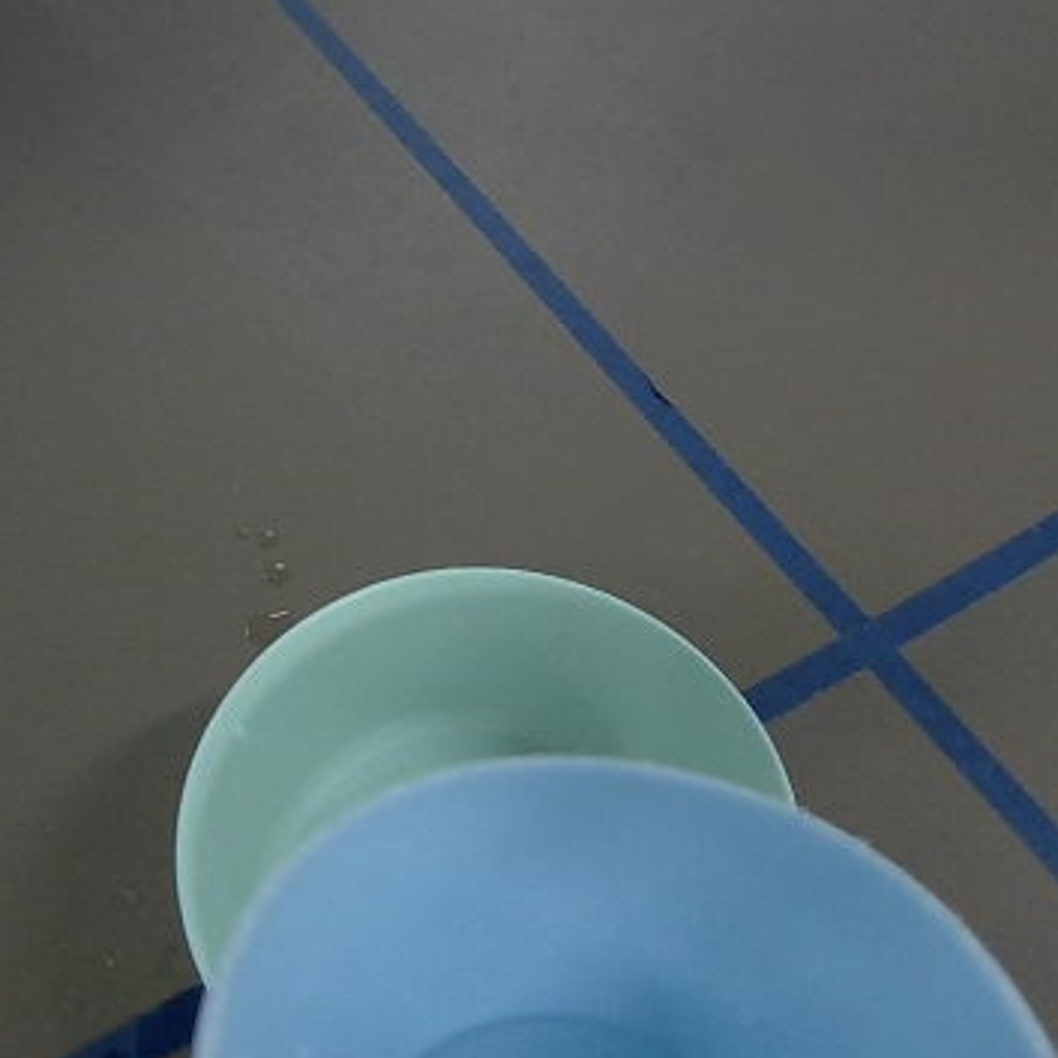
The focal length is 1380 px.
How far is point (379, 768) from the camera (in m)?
0.311
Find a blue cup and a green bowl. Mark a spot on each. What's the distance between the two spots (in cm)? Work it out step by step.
Blue cup: pixel (633, 951), depth ≈ 18.7 cm
Green bowl: pixel (397, 708), depth ≈ 31.0 cm
Offset across the image ≈ 3.9 cm
Depth offset = 31.0 − 18.7 = 12.3 cm
Straight-line distance = √(offset across the image² + depth offset²) = √(3.9² + 12.3²) = 12.9 cm
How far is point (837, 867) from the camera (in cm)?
19.2
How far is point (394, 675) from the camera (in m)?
0.306
